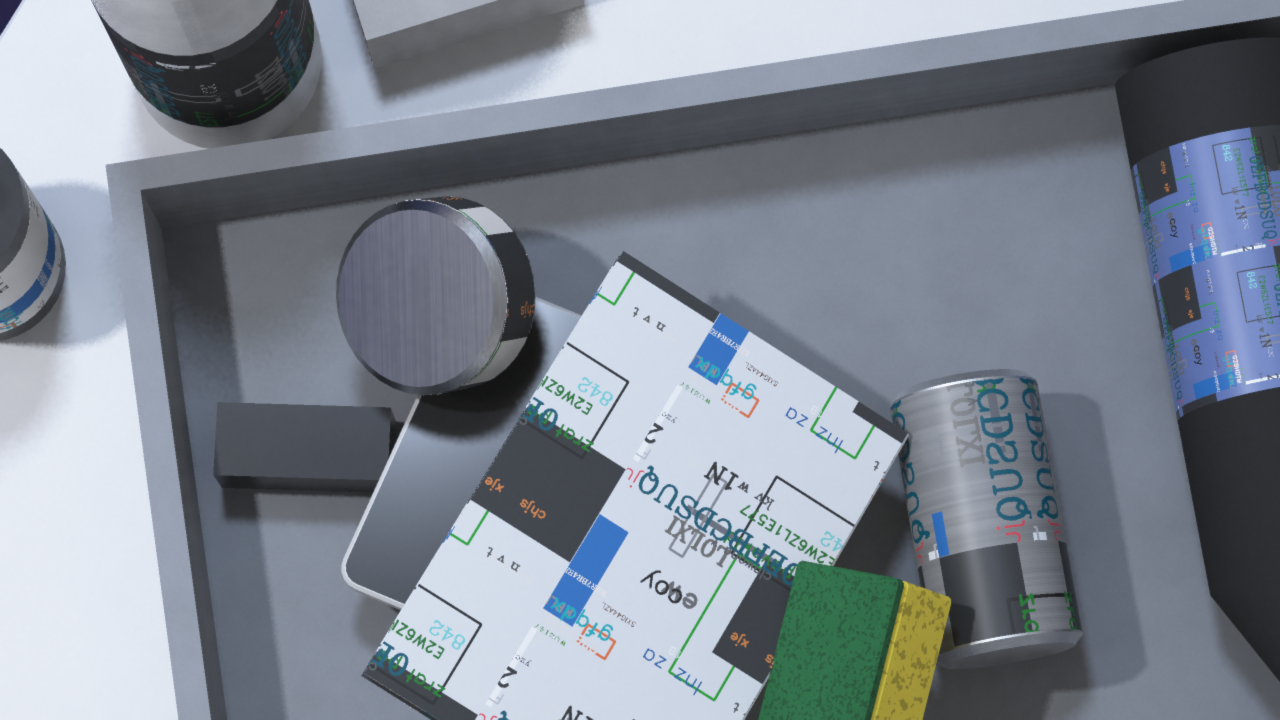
(1) What's the range from the camera to the block at (302, 446), in m? Tell me briefly.
Solution: In this image, the depth of the block at (302, 446) is roughly 1.73 m.
(2) How far back from the lens is the spot at pixel (1078, 435), in m? Tell me briefly.
Solution: The estimated depth of the spot at pixel (1078, 435) from the camera is 1.76 m.
(3) What's the distance to the can at (435, 295) from the camera position, in m? Tell me briefly.
Solution: The can at (435, 295) sits 1.68 m from the camera.
(4) What's the distance to the spot at pixel (219, 370) from the camera position, in m? Tell me briefly.
Solution: The distance between the lens and the spot at pixel (219, 370) is 1.77 m.
(5) how far apart the block at (302, 446) and the can at (435, 295)
(in m) Tell me briefly.
Solution: From the block at (302, 446) to the can at (435, 295) it is 0.10 m.
